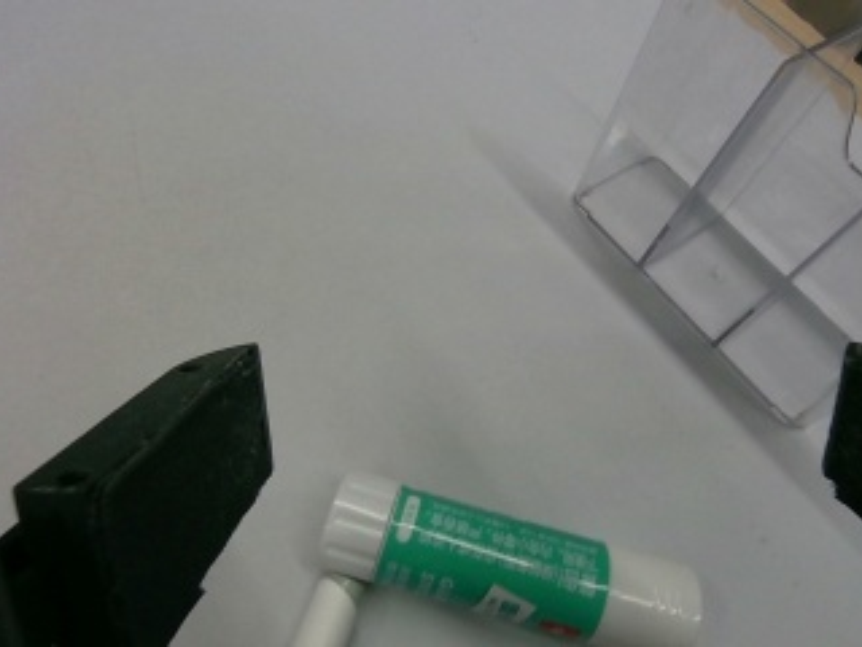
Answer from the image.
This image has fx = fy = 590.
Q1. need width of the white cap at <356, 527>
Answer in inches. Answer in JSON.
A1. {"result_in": 0.5}

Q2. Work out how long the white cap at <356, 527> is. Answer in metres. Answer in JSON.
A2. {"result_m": 0.025}

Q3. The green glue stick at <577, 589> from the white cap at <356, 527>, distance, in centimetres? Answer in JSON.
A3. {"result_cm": 5.6}

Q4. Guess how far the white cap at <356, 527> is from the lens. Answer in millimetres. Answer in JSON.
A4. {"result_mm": 141}

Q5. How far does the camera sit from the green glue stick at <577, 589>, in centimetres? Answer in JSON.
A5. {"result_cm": 14.4}

